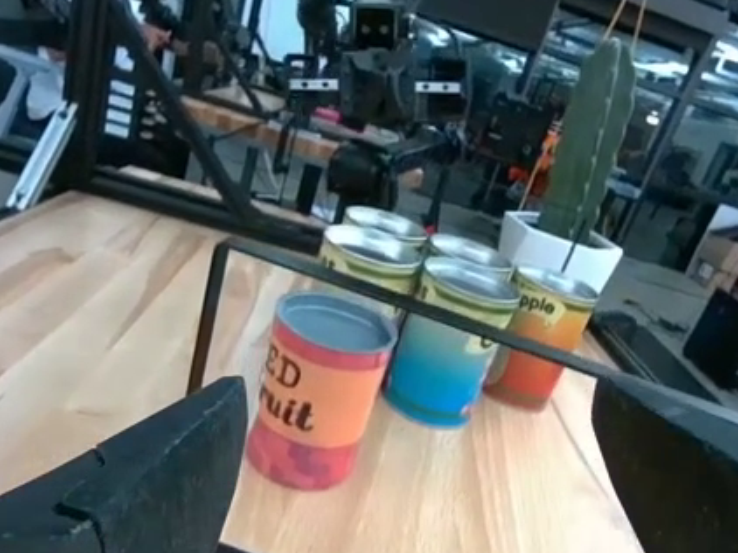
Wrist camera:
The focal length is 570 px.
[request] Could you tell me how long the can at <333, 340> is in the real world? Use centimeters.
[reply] 9.9 cm
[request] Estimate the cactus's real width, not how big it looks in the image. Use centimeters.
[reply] 6.3 cm
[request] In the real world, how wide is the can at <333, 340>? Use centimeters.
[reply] 5.6 cm
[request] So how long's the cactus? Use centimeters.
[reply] 20.4 cm
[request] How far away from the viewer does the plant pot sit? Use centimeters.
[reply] 63.0 cm
